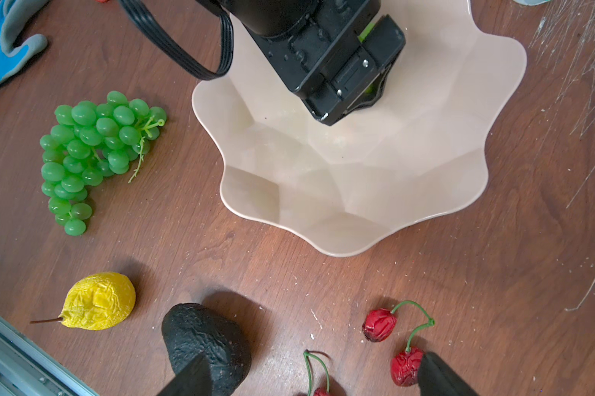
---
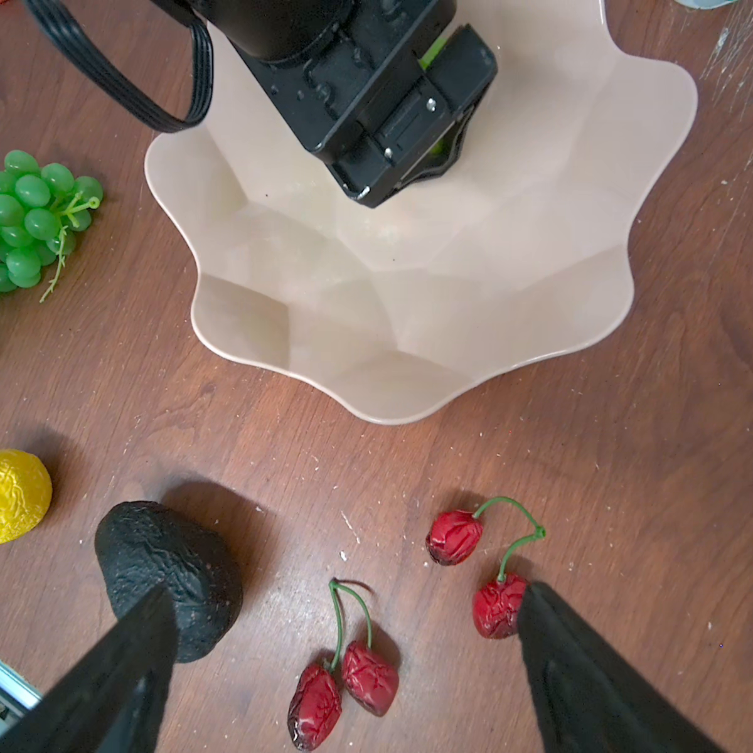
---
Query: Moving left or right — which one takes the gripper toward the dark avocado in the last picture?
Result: left
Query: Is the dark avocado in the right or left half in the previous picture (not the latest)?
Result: left
